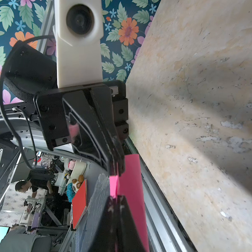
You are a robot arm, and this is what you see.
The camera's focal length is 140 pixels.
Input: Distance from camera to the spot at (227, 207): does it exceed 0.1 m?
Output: Yes
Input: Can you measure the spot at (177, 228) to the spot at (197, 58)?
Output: 0.318 m
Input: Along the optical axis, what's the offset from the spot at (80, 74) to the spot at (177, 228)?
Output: 0.110 m
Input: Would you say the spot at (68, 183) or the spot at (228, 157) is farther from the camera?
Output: The spot at (68, 183)
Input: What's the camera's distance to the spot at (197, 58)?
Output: 0.326 m
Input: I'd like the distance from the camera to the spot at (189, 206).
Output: 0.243 m
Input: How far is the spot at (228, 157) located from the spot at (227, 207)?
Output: 0.062 m
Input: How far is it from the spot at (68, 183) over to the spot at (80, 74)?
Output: 0.824 m
